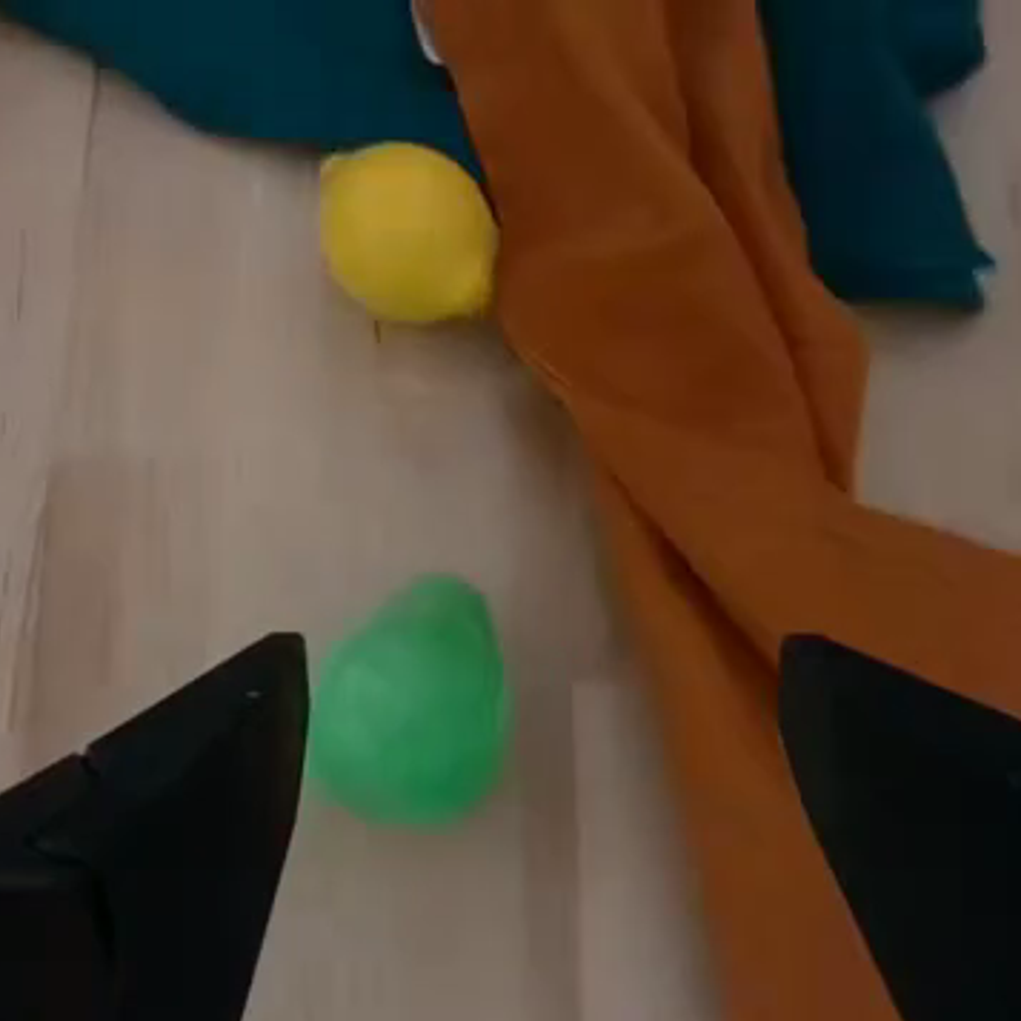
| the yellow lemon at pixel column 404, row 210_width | 4.5 centimetres. |
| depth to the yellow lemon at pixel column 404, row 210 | 22.8 centimetres. |
